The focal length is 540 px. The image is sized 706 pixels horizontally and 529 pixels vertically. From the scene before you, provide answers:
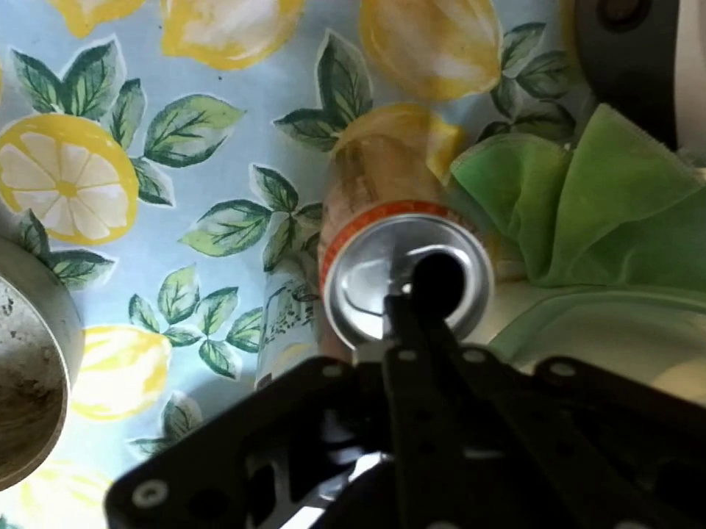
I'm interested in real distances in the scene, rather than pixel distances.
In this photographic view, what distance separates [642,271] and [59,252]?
343 mm

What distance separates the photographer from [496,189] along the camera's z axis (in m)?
0.31

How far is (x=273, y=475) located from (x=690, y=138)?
0.29 metres

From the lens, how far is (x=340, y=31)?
282 mm

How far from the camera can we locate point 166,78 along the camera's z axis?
279mm

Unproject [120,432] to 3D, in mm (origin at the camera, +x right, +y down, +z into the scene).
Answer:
(-157, 114, 355)

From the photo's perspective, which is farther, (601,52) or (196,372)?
(196,372)

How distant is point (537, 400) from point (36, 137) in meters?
0.29

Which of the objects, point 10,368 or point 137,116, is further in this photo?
point 10,368

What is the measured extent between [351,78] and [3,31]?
18.0 centimetres

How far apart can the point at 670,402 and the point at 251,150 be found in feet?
0.79

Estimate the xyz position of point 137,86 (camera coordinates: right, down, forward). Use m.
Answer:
(-0.114, -0.094, 0.279)

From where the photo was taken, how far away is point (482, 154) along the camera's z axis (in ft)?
0.99

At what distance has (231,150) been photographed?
0.976ft

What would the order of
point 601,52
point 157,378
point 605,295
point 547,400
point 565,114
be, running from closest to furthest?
point 547,400 < point 605,295 < point 601,52 < point 565,114 < point 157,378

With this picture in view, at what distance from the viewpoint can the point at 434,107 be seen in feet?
0.99

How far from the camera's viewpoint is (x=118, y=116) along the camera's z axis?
28.4 cm

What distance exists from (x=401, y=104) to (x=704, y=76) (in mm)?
143

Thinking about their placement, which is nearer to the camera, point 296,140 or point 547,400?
point 547,400

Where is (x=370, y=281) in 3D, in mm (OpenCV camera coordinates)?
(5, 6, 175)

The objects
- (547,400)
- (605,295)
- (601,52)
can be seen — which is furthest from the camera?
(601,52)

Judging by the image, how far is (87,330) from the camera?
0.33m

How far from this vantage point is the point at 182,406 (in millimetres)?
352
